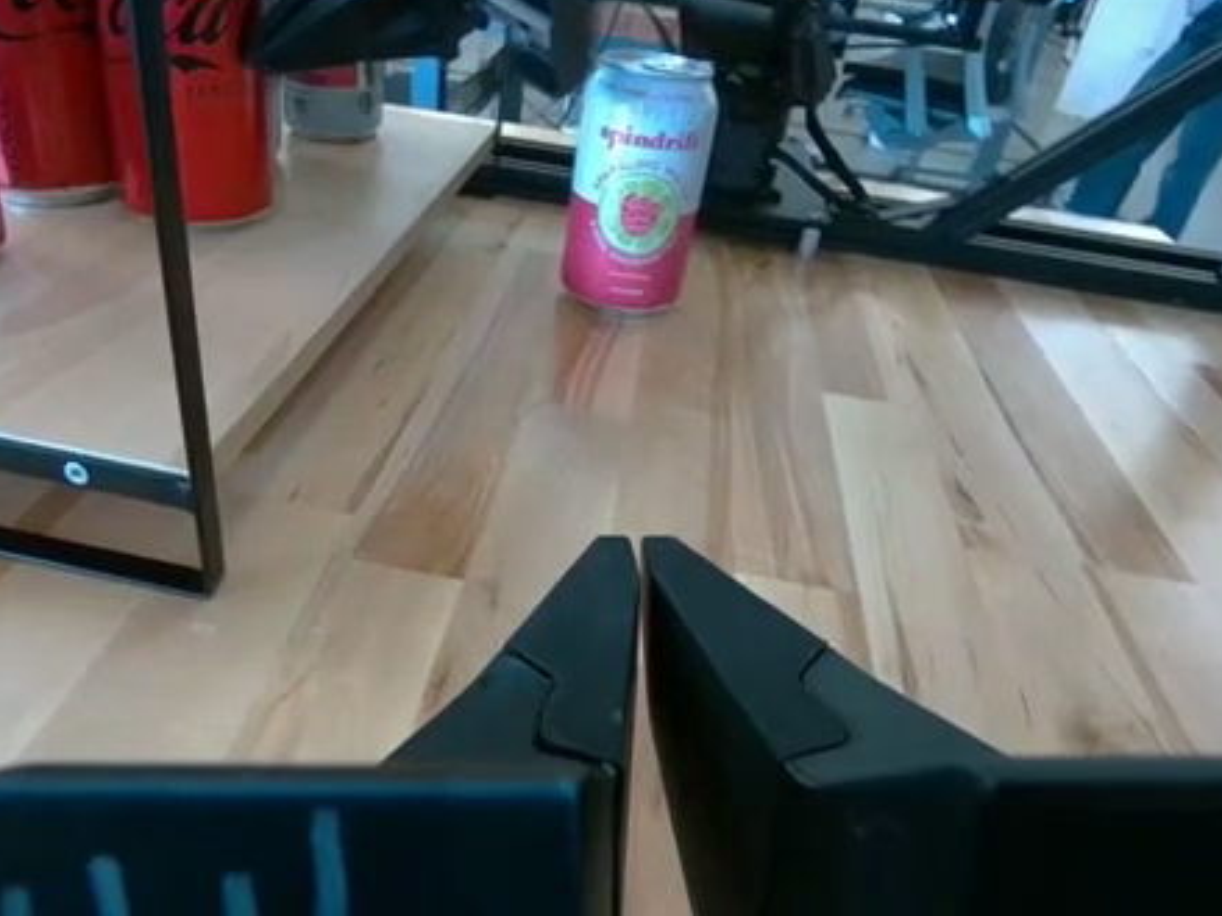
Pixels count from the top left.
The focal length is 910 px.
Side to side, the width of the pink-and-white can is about 7 centimeters.
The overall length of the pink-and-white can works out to 12 centimeters.
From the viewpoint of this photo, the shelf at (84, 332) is 31 centimeters away.
